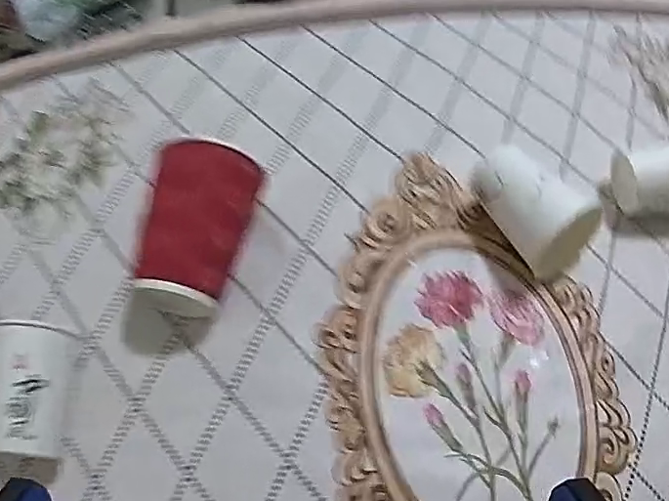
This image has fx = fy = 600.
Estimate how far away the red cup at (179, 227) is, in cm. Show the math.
Physical size ≈ 7.5 cm
Endpoints: (142, 217), (243, 246)
Apparent size = √((243 - 142)² + (246 - 217)²) = 105 px
Depth = focal length × physical size / apparent size = 600 × 7.5 / 105 = 42.9 cm
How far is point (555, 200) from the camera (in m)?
0.389
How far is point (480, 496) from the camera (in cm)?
37.1
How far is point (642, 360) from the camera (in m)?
0.401
